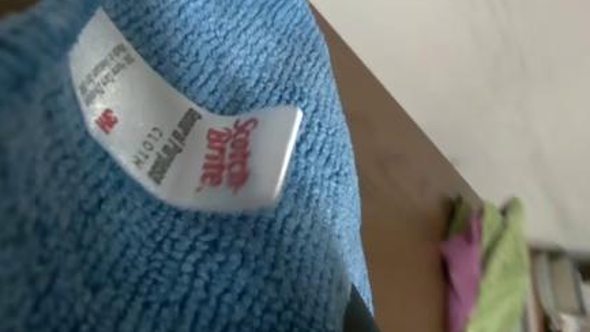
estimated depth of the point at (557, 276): 51.4 inches
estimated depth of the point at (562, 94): 23.6 inches
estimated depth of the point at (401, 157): 22.6 inches
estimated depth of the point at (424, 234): 23.9 inches
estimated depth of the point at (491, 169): 32.5 inches
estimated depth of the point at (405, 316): 20.2 inches
